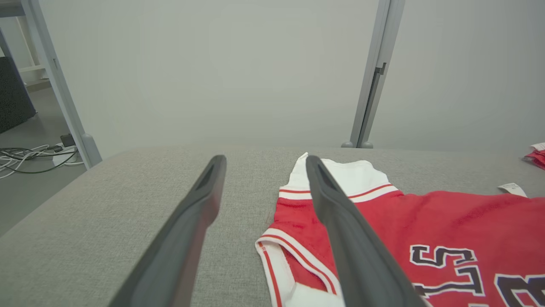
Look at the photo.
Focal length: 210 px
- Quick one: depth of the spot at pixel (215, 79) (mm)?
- 667 mm
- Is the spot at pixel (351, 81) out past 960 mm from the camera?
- No
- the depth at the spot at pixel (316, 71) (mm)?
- 640 mm
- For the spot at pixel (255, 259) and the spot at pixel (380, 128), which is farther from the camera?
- The spot at pixel (380, 128)
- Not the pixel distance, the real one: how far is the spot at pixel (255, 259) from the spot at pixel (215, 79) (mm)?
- 588 mm
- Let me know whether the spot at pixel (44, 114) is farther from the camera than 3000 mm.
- No
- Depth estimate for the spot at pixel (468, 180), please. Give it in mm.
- 325 mm
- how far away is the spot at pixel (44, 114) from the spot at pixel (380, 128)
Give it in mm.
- 2375 mm
